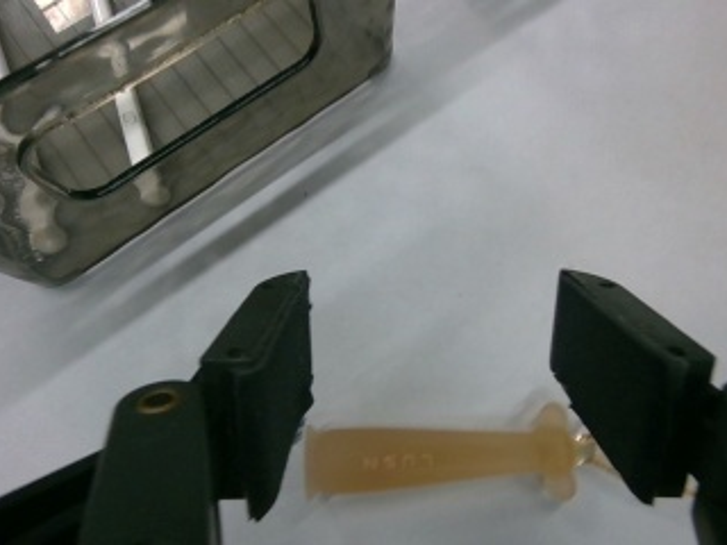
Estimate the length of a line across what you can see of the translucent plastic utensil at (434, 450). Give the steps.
True size ≈ 8.8 cm
Edge pixels: (308, 448), (594, 453)
Apparent size = √((594 - 308)² + (453 - 448)²) = 286 px
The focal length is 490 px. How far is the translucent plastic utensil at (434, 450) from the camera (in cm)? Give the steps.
Depth = focal length · true size / apparent size = 490 · 8.8 / 286 = 15.1 cm
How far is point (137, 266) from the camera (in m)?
0.166
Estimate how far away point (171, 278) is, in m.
0.165
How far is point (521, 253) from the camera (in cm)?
17.0
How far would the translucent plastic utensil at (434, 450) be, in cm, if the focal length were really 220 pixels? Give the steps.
Depth = focal length · true size / apparent size = 220 · 8.8 / 286 = 6.8 cm
